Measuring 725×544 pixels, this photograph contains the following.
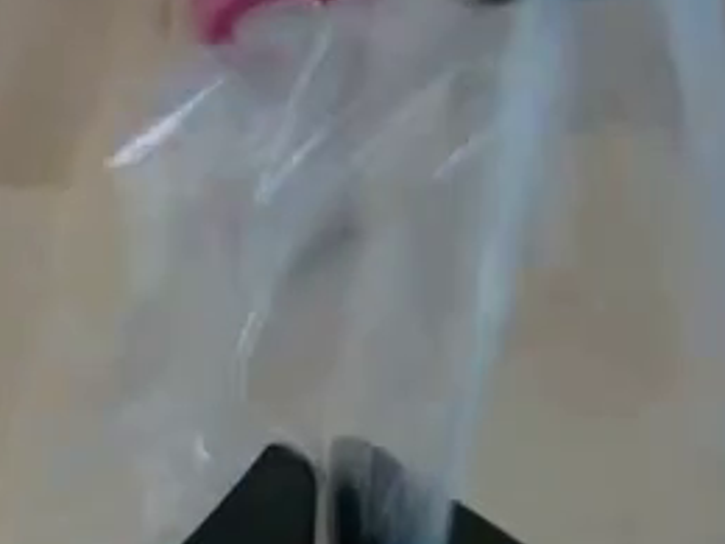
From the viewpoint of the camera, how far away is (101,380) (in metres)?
0.236

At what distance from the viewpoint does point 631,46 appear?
26.3 cm

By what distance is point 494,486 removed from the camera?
0.216 metres

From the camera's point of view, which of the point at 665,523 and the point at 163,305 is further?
the point at 163,305

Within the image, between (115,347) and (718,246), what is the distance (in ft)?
0.507

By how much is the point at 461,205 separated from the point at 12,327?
12.9 cm

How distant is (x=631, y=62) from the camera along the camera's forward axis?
0.261 metres

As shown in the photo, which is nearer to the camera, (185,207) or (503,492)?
(503,492)

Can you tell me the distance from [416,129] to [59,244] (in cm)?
10.7

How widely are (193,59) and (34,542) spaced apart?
0.151 metres

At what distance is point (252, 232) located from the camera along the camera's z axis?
0.250 m

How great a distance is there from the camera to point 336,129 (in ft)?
0.855

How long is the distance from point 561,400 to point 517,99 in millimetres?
85

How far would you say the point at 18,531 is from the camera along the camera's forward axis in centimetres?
22.0

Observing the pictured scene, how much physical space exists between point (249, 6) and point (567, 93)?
0.292 feet

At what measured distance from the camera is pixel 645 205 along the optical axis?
243 mm

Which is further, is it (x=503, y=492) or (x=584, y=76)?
(x=584, y=76)

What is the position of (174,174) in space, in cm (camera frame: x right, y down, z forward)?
(-5.5, -2.8, 26.0)

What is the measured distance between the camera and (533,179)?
9.78 inches

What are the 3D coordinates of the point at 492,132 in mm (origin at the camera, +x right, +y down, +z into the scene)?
(34, -37, 256)

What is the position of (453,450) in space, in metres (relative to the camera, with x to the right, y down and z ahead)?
(0.021, 0.043, 0.221)
